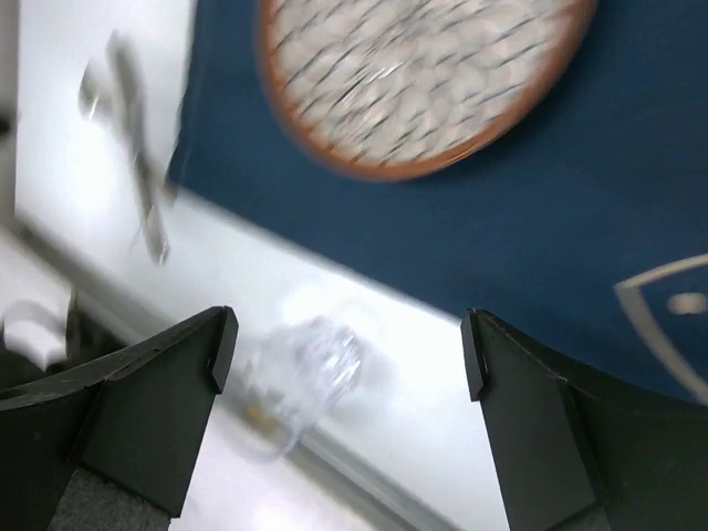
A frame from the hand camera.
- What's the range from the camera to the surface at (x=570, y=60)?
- around 24.1 centimetres
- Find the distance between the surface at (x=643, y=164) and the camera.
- around 23.1 centimetres
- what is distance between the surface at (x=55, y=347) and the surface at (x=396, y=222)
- around 54.5 centimetres
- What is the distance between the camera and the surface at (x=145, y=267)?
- around 46.9 centimetres
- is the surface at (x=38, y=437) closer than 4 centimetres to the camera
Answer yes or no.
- no
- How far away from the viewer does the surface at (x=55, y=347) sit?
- around 58.8 centimetres
